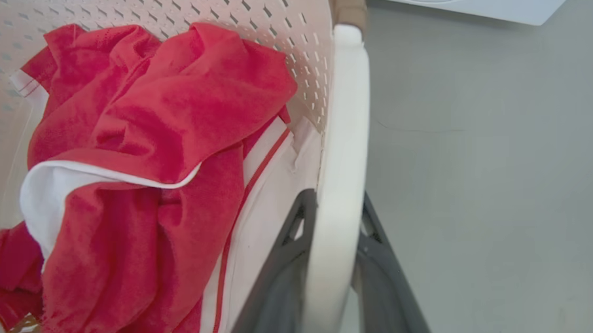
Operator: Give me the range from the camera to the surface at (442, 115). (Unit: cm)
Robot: 24.9 centimeters.
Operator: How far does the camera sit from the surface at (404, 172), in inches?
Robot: 9.8 inches.
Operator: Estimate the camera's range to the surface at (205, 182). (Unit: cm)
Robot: 16.2 centimeters.
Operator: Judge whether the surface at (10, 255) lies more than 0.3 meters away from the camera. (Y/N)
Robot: N.
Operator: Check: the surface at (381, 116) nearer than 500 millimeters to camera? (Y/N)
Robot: Y.
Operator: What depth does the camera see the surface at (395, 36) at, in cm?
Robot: 26.0 centimeters.
